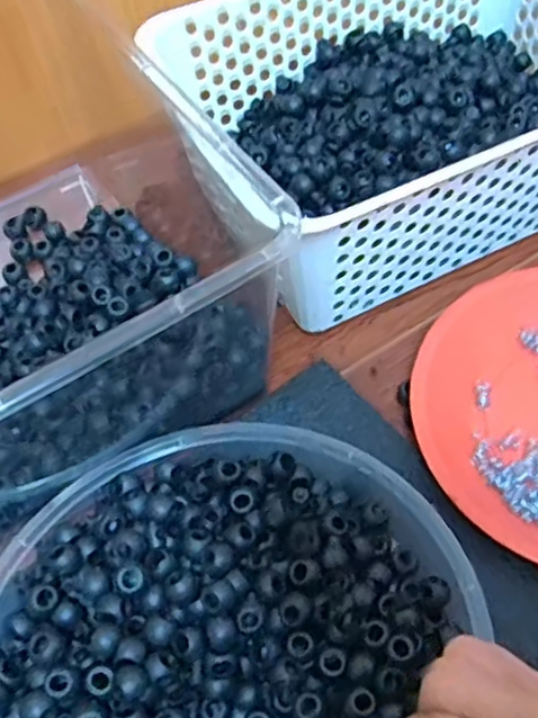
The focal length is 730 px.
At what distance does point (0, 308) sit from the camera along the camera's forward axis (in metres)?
0.490

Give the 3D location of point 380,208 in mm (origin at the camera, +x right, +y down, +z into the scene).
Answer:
(60, -79, 387)

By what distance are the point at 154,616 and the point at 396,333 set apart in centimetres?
23.3

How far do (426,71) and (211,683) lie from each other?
0.415 m

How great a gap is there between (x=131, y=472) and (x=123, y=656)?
3.70 inches

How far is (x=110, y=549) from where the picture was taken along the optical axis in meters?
0.350

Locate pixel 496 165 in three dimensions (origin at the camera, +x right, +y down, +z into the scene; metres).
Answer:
(0.129, -0.108, 0.408)

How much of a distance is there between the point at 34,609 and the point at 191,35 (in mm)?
358

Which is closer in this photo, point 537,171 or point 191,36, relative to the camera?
point 537,171

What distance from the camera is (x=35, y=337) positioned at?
45.9 centimetres

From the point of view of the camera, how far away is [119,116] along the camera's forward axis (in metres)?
0.558

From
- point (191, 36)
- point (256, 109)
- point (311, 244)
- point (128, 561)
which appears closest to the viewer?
point (128, 561)

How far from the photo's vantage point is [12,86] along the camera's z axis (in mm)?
530

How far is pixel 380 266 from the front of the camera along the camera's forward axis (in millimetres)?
435

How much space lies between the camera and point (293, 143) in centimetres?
48.6

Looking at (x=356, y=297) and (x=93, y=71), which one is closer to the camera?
(x=356, y=297)

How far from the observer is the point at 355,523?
0.372 metres

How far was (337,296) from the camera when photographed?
1.434 feet

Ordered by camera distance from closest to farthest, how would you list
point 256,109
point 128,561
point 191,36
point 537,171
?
point 128,561
point 537,171
point 191,36
point 256,109

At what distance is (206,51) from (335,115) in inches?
3.77

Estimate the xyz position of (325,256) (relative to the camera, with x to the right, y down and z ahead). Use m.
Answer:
(0.031, -0.055, 0.398)

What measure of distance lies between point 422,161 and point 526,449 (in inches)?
7.24

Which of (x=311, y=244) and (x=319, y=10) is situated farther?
(x=319, y=10)
